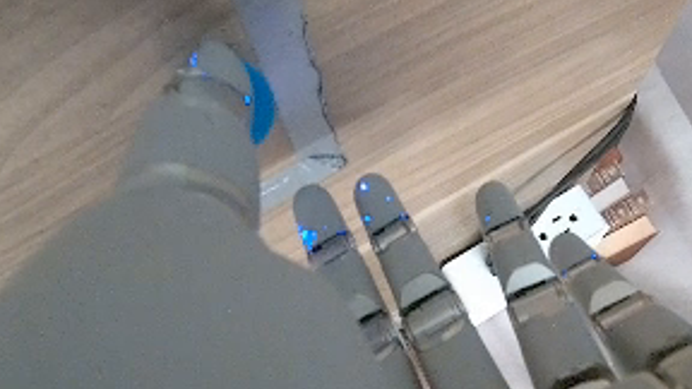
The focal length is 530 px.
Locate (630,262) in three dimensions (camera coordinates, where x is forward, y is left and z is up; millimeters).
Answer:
(473, -273, -59)

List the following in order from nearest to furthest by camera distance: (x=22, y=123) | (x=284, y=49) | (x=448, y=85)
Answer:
(x=22, y=123) → (x=284, y=49) → (x=448, y=85)

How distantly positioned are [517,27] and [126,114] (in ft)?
0.503

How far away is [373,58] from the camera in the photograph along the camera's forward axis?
0.204 m

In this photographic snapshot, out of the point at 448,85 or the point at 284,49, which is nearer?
the point at 284,49

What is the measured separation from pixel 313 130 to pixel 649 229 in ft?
1.262

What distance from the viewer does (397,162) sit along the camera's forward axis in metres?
0.267

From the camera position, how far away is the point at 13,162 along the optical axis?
16.8 centimetres

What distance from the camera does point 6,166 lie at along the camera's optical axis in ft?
0.550

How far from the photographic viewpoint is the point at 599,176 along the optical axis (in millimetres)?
474

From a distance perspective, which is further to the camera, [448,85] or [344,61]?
[448,85]

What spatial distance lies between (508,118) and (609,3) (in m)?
0.068

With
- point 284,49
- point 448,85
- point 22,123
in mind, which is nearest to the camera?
point 22,123

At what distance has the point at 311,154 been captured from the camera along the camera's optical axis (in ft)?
0.751

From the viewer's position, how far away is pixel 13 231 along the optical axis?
0.613ft

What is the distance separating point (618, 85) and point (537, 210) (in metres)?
0.089

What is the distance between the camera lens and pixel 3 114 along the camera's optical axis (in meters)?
0.155

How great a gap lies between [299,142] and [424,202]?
4.71 inches

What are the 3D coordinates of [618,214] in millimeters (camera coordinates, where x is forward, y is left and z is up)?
(465, -253, -16)

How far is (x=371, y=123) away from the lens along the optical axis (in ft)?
0.762

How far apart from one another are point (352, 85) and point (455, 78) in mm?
54

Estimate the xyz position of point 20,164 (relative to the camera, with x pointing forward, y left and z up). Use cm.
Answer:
(16.9, 8.9, 0.6)
